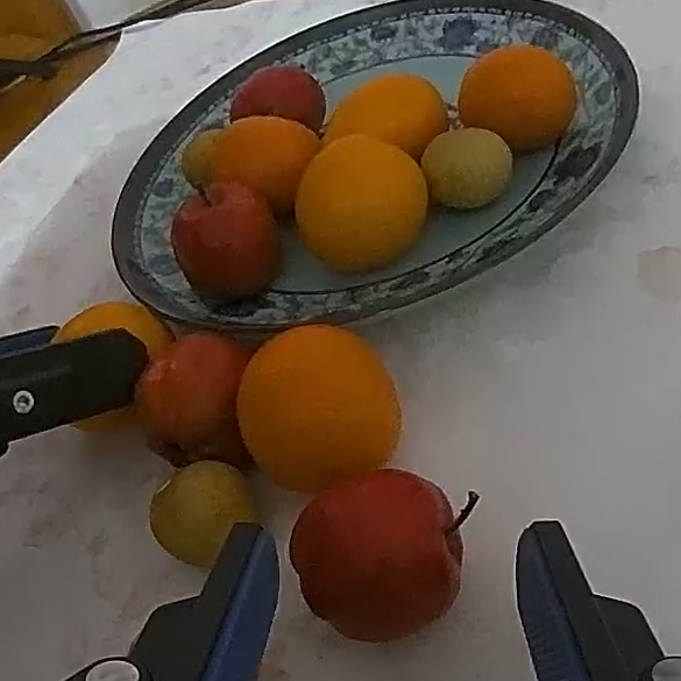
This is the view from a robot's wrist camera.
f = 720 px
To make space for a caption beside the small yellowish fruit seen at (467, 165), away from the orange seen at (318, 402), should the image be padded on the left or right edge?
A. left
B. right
B
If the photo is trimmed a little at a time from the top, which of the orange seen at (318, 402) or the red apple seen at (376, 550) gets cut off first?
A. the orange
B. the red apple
A
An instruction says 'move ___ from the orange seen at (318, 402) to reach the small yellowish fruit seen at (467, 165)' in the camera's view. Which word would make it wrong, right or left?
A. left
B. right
A
